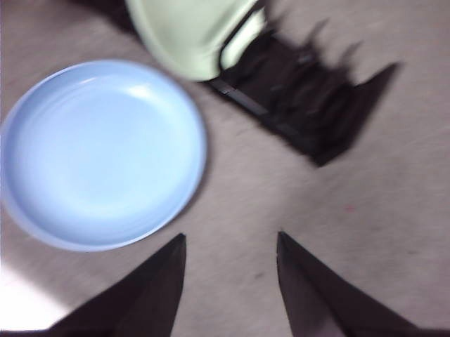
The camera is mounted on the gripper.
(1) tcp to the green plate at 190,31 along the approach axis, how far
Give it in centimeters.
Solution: 27.9 centimeters ahead.
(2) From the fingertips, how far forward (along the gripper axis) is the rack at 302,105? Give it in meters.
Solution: Estimated 0.286 meters.
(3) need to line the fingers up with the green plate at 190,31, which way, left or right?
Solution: Hmm, left.
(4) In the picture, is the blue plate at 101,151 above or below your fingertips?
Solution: In the picture, the blue plate at 101,151 is above the fingertips.
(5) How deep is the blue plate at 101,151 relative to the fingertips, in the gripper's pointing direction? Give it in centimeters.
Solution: Around 22.6 centimeters to go.
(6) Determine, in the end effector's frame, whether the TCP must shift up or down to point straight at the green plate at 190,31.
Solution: To aim directly at the green plate at 190,31, the end effector must shift, in its own frame, up.
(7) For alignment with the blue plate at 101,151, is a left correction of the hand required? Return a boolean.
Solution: True
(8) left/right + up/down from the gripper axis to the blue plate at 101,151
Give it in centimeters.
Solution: In the gripper frame, pointing the fingers straight at the blue plate at 101,151 calls for a shift of 14.1 centimeters to the left and 3.7 centimeters down.
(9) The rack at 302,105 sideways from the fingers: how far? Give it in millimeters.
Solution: 88 millimeters to the right to line up with the rack at 302,105.
